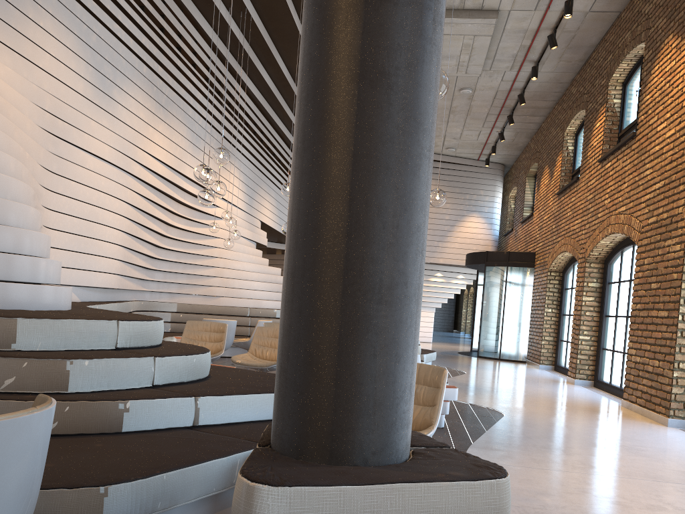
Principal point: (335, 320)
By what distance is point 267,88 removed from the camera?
39.7 feet

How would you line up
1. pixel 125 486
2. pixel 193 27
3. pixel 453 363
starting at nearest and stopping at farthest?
pixel 125 486, pixel 193 27, pixel 453 363

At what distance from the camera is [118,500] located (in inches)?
86.6

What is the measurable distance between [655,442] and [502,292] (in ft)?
31.3

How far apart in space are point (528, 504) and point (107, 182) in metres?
5.65

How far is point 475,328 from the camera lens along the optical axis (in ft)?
58.0

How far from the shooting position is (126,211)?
738 cm

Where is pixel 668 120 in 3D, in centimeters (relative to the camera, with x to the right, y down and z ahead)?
(414, -249, 734)

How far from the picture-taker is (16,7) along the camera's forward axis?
5.08m

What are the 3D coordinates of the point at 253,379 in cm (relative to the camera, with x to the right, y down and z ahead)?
(-55, 39, 396)

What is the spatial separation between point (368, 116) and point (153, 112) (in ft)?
23.6

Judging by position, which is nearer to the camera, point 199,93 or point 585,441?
point 585,441

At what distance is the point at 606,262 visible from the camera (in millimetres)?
10260

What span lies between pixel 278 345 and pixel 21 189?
3.50 meters

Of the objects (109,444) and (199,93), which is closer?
(109,444)

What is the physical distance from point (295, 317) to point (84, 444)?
1686 mm

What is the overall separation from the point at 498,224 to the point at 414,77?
1907 centimetres

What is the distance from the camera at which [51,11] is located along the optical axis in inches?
218

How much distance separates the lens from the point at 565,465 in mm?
4513

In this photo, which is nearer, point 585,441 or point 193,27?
point 585,441

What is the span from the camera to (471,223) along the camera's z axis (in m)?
19.3

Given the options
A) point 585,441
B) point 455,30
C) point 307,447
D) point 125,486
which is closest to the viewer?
point 307,447

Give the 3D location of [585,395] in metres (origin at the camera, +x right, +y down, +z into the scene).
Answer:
(3.85, 1.14, 9.07)
